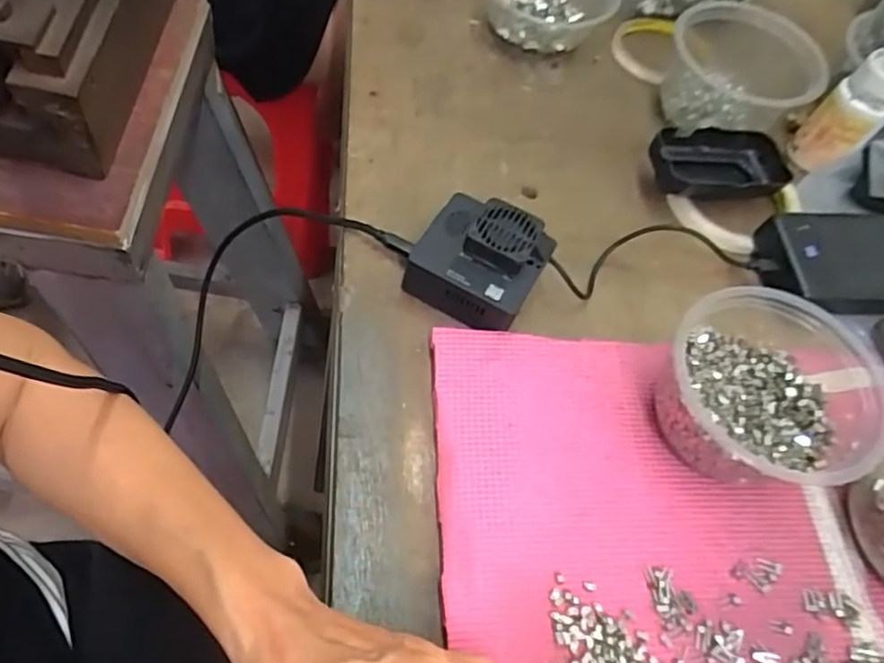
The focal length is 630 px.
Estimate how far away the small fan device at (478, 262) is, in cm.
41.1
